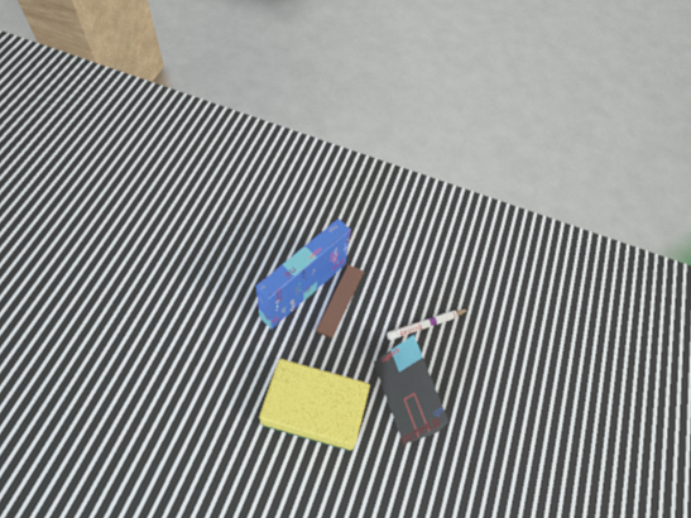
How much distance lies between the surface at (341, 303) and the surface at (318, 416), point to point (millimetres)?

about 136 millimeters

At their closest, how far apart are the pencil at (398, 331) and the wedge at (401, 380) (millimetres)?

about 17 millimeters

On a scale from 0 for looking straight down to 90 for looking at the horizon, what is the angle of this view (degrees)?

about 28 degrees

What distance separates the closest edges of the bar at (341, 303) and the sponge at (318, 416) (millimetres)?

about 46 millimeters

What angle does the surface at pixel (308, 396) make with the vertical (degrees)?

about 90 degrees

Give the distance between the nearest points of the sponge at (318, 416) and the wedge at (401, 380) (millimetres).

about 19 millimeters

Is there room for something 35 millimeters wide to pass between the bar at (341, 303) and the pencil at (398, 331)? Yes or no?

yes

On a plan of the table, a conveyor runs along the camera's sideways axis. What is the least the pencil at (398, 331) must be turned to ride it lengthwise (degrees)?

about 20 degrees

